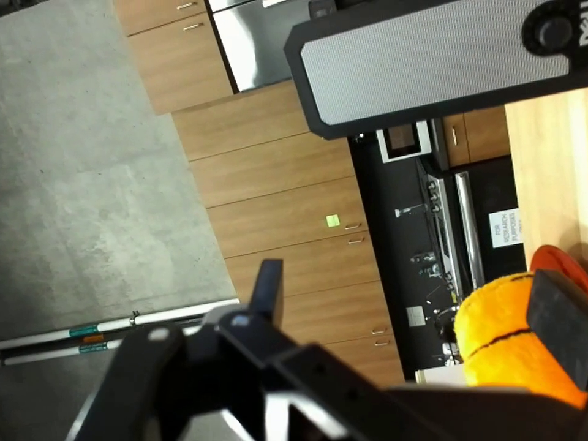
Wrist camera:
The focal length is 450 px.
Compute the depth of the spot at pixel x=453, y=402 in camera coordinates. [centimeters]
8.7
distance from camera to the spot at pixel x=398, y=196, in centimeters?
258.9
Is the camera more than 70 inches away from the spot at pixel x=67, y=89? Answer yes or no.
yes
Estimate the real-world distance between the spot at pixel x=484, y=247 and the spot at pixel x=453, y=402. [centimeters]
235.6
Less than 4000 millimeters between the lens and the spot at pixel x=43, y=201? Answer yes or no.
yes
